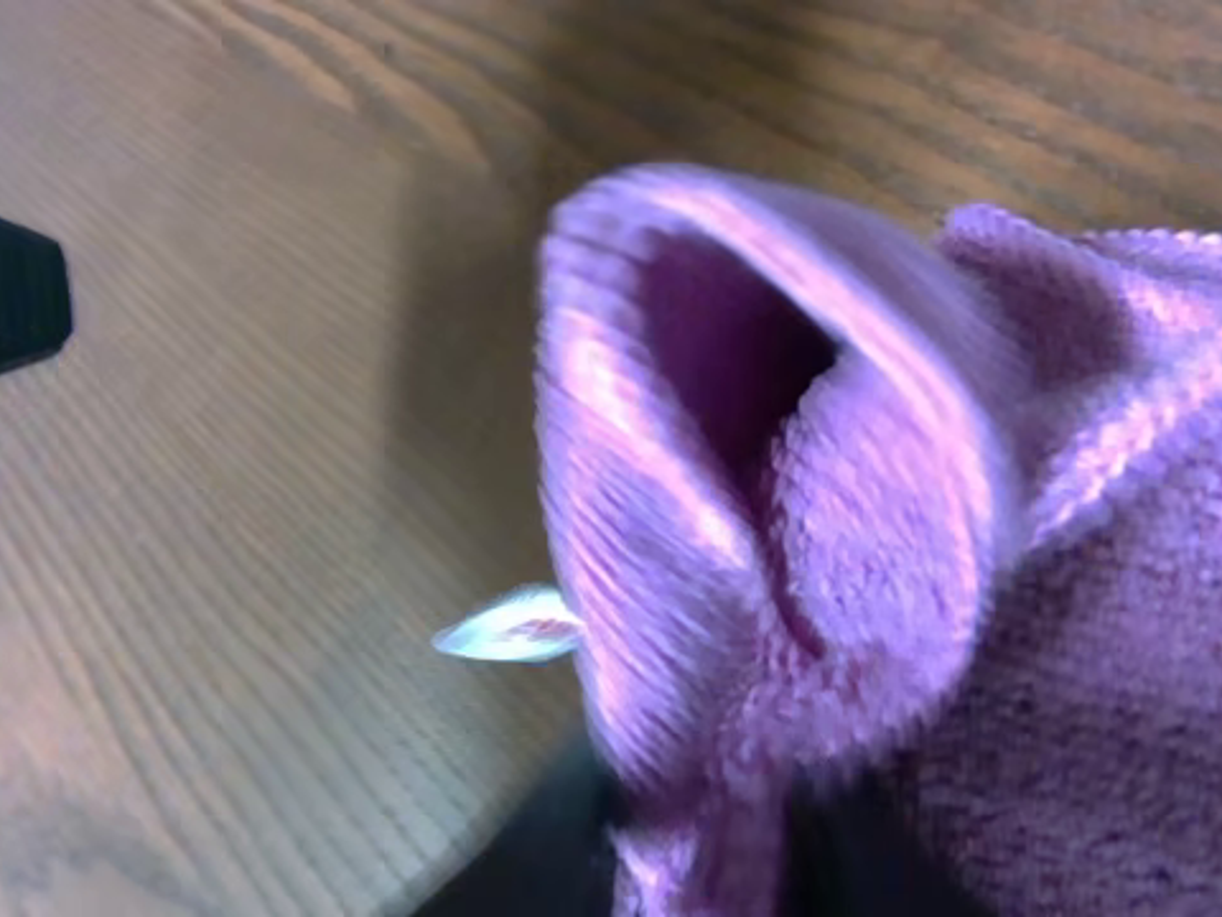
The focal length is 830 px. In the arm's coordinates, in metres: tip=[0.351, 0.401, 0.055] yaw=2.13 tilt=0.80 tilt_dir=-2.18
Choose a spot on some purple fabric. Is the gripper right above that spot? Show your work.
Purple fabric: at (1131, 485)
Spot straight below the gripper: (700, 758)
Gap right in the image: about 0.052 m
Gap up in the image: about 0.036 m
Image right, in the arm's axes = (cos(yaw), sin(yaw)) = (cos(2.13), sin(2.13)) = (-0.531, 0.848)
Image up, in the arm's axes = (-sin(yaw), cos(yaw)) = (-0.848, -0.531)
Move = gap right * image right + gap up * image up = 0.052 * (-0.531, 0.848) + 0.036 * (-0.848, -0.531) = (-0.058, 0.025) m
Goal = tip + move = (0.351, 0.401) + (-0.058, 0.025) = (0.293, 0.426) m
Length of the move = sqrt((-0.058)^2 + 0.025^2) = 0.063 m
Lined up (within 0.02 m)? 0.063 >= 0.02, so no
